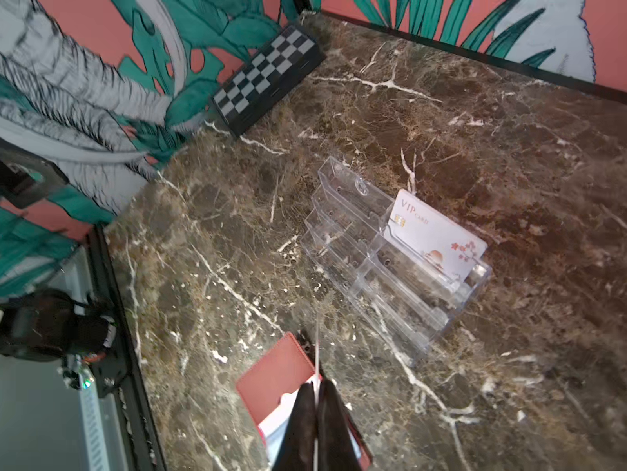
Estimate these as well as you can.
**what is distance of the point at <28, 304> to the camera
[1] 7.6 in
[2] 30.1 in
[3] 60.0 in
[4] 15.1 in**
4

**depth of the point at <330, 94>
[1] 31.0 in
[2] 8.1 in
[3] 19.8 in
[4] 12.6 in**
3

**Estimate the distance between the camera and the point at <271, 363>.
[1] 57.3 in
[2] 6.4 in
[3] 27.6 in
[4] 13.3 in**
4

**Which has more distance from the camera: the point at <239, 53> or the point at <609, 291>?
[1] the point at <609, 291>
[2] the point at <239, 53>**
2

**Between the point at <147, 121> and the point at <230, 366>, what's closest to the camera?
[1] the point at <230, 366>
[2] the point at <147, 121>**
1

